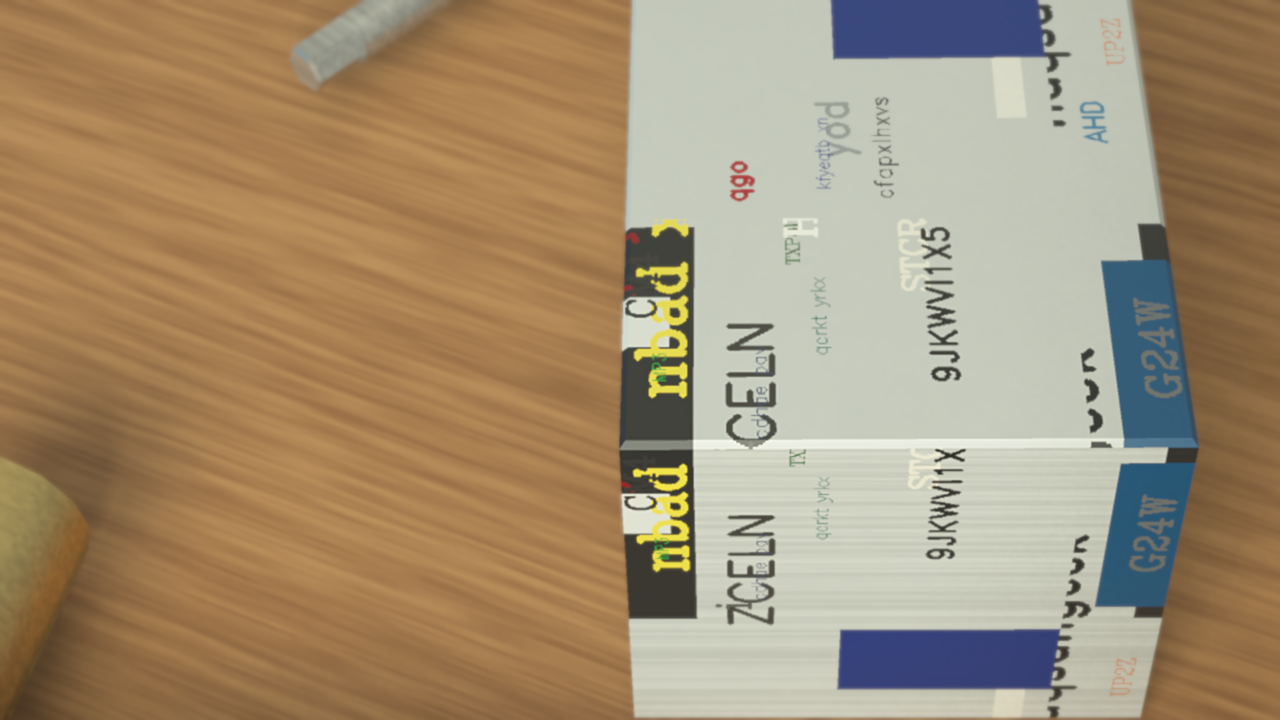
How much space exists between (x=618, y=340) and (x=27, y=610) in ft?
0.331

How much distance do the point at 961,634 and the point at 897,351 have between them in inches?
1.72

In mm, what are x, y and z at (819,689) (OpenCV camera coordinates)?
(24, 44, 348)

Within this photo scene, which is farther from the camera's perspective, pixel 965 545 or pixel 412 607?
pixel 412 607

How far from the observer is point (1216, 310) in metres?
0.399

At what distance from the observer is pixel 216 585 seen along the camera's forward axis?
1.218 feet

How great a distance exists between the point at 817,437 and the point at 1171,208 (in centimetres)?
12.7

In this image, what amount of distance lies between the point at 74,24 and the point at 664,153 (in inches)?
6.00

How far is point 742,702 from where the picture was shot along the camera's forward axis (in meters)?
0.351

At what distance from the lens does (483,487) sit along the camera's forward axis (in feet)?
1.251

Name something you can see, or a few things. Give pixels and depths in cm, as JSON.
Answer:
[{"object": "box", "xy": [896, 361], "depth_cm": 31.5}]

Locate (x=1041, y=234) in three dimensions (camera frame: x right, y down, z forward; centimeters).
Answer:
(5.1, -1.6, 32.8)

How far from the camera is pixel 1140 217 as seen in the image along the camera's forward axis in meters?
0.329

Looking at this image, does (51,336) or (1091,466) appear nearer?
(1091,466)

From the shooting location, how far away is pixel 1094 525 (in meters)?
0.318

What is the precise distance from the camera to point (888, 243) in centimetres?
32.8

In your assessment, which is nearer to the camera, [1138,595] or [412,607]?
[1138,595]

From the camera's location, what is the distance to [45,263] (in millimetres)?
413
